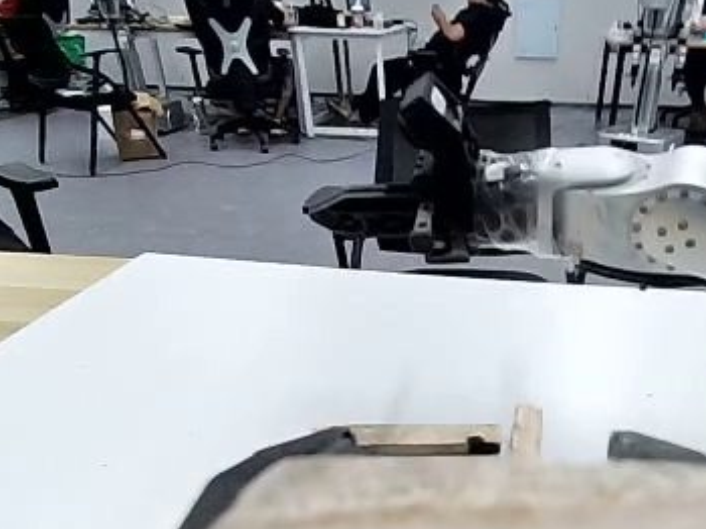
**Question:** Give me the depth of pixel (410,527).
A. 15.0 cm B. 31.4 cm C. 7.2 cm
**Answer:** C.

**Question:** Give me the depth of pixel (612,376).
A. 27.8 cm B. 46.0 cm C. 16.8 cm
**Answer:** B.

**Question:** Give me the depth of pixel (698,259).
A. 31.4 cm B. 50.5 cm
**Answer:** A.

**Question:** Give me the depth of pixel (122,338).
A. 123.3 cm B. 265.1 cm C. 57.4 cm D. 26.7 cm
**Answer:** C.

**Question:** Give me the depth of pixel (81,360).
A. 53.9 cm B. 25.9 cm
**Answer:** A.

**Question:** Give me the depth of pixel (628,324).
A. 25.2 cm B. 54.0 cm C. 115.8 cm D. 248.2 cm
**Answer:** B.

